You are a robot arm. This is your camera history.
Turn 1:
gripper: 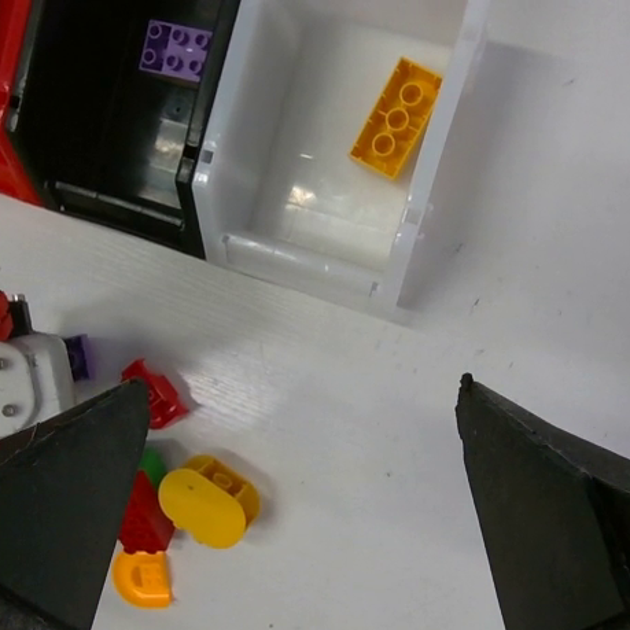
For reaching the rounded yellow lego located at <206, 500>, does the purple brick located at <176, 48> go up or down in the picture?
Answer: Down.
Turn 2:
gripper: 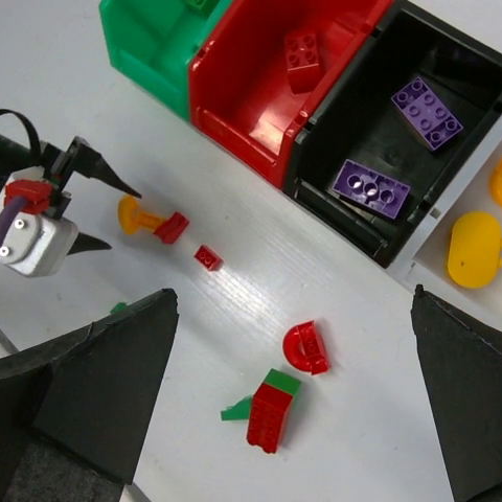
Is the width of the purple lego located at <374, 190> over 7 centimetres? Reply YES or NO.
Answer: NO.
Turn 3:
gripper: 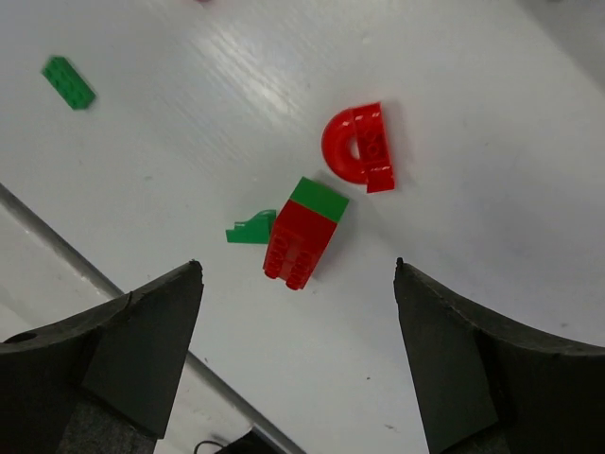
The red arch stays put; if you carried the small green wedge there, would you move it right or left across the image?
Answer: Right.
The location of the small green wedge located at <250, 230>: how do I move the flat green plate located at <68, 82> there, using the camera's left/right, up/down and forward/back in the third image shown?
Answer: Right by 12.1 centimetres, down by 9.8 centimetres, forward by 0.3 centimetres.
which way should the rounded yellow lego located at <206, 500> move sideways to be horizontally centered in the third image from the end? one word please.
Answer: Right.
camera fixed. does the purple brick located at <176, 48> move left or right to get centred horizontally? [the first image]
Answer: Right.
